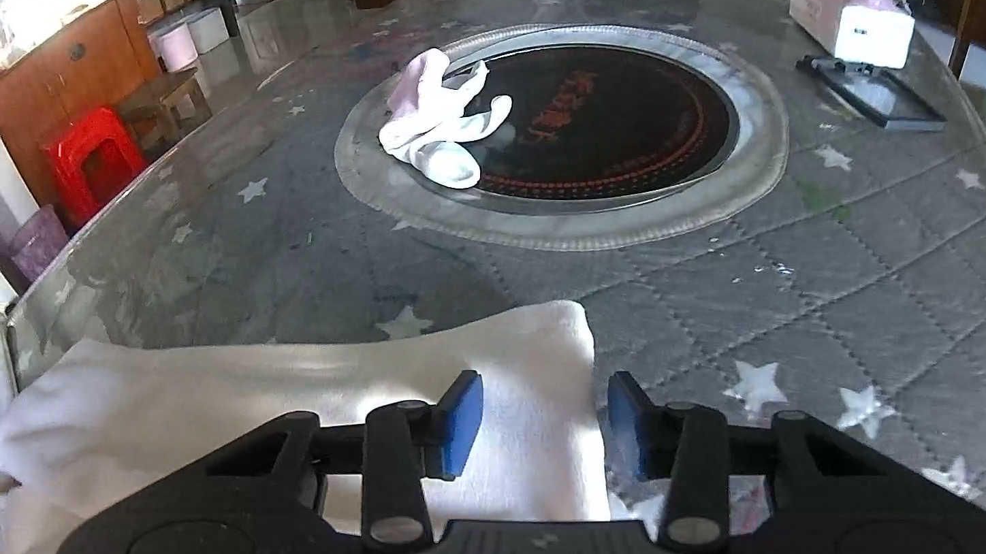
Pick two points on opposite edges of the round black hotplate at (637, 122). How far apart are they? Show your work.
True size ≈ 15.7 cm
Edge pixels: (505, 122), (737, 122)
Size in the image = 737 - 505 = 232 px
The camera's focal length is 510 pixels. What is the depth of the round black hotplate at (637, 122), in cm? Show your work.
Depth = focal length × true size / size in the image = 510 × 15.7 / 232 = 34.5 cm
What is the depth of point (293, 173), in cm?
31.1
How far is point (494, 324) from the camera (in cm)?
17.4
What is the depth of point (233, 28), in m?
3.133
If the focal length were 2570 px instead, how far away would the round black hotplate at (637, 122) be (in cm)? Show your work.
Depth = focal length × true size / size in the image = 2570 × 15.7 / 232 = 173.9 cm
